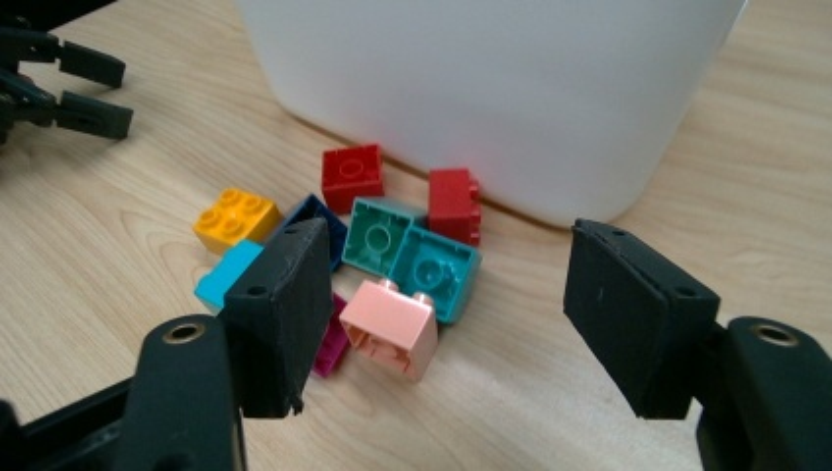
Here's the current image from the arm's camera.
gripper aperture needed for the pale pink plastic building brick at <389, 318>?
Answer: About 4.1 centimeters
